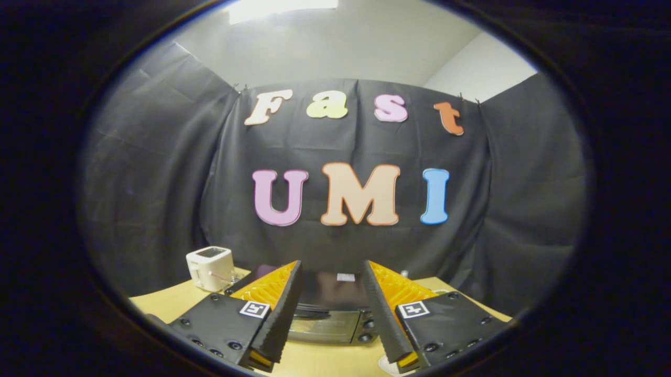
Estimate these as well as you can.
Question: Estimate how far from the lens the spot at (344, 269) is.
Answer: Close to 76.8cm.

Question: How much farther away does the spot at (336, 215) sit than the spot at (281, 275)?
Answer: 67.3cm, approximately.

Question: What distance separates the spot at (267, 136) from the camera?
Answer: 82.2cm, roughly.

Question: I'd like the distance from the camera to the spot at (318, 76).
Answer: 107.3cm from the camera.

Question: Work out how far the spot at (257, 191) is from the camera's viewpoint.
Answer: The depth is 78.7cm.

